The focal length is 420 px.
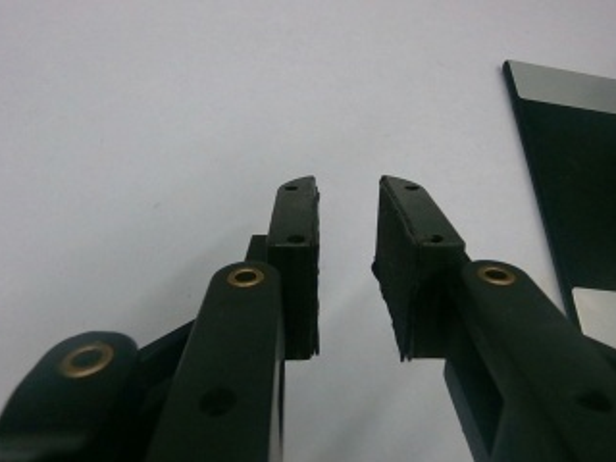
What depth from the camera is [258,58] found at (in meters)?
0.20

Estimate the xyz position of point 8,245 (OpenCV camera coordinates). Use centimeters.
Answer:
(-9.7, 0.5, 13.7)

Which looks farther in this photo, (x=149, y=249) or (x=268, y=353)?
(x=149, y=249)

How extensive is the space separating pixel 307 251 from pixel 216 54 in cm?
14.7

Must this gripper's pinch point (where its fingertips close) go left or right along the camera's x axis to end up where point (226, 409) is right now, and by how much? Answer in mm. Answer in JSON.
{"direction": "left", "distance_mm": 19}

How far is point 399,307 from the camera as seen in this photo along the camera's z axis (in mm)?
93

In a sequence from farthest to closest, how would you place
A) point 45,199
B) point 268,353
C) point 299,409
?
point 45,199 > point 299,409 > point 268,353

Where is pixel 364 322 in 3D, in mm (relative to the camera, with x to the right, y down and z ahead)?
(20, 31, 143)

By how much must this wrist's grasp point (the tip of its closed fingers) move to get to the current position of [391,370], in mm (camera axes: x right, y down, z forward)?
(19, 50, 28)

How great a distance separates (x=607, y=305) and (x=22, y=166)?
0.23m

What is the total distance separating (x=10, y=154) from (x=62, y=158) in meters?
0.02

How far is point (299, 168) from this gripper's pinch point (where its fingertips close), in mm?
67

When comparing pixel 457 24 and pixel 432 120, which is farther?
pixel 457 24

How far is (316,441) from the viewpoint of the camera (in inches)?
4.82

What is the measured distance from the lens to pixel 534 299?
69mm

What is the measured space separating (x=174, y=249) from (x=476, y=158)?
13.6 centimetres

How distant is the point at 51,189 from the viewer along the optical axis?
0.15 meters

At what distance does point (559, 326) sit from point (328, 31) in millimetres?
196

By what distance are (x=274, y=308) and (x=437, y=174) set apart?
13.2 cm

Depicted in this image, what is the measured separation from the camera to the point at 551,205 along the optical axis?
17.5 centimetres

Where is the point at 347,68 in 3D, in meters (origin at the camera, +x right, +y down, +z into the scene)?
(0.020, -0.080, 0.204)

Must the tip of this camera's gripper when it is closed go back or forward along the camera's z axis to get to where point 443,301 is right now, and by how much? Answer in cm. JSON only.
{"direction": "back", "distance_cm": 2.5}

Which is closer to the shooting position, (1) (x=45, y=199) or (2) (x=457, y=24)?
(1) (x=45, y=199)

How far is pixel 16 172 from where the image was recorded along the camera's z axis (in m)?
0.15

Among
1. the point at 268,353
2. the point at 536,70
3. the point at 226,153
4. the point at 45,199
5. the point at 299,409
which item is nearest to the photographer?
the point at 268,353

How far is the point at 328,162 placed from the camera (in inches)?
6.83

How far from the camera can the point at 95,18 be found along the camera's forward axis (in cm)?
19.4
